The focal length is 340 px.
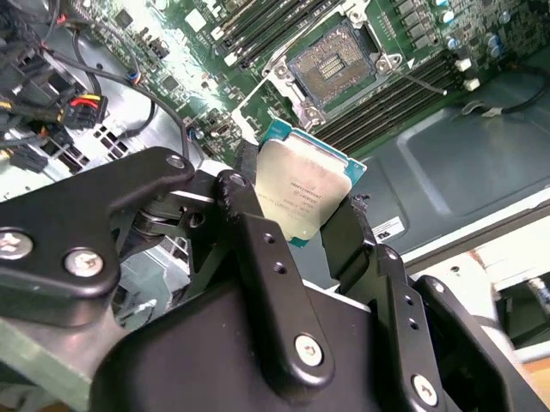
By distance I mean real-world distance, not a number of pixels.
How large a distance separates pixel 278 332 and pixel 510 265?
0.515 m

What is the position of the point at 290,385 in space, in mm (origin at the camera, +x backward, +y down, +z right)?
(-57, 31, 3)

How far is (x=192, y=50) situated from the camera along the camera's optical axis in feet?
0.929

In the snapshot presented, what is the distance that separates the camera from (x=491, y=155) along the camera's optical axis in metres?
0.241

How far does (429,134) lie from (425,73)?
5.2 centimetres

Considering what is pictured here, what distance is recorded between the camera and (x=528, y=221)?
193 mm

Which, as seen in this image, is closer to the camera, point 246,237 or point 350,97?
point 246,237

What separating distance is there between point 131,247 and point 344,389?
66 millimetres

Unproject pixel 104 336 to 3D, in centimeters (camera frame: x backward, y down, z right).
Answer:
(-6.1, 2.4, -3.1)

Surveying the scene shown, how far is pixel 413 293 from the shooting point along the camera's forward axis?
0.323ft

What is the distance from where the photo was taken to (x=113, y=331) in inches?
2.46

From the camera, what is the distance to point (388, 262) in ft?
0.376

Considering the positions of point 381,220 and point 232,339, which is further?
point 381,220

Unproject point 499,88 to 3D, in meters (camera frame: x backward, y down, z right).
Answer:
(-0.278, -0.096, 0.187)

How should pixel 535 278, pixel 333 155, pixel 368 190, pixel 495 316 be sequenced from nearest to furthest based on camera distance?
pixel 333 155
pixel 368 190
pixel 495 316
pixel 535 278

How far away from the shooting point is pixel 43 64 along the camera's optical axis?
24.1 centimetres

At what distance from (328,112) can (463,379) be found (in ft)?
0.838

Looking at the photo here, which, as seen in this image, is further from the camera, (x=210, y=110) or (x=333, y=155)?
(x=210, y=110)

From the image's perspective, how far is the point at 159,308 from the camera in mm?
281

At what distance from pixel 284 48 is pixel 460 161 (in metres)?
0.166

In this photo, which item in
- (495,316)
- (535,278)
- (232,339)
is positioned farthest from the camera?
(535,278)

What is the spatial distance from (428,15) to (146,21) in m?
0.224

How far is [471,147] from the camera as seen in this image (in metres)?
0.259
